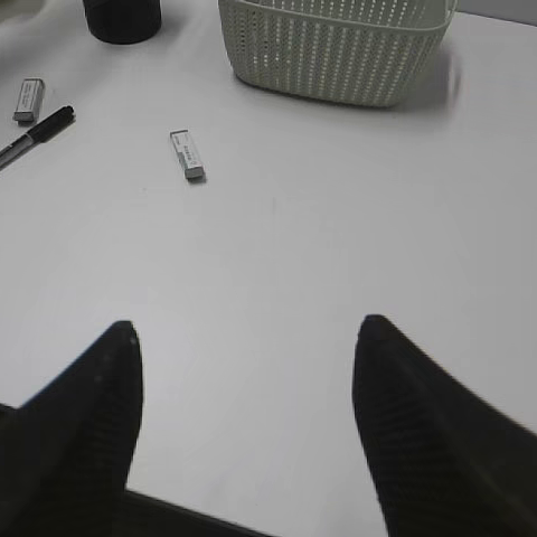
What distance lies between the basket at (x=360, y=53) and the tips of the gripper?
404 mm
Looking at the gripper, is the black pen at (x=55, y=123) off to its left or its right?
Left
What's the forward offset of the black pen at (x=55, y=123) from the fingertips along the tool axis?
386 mm
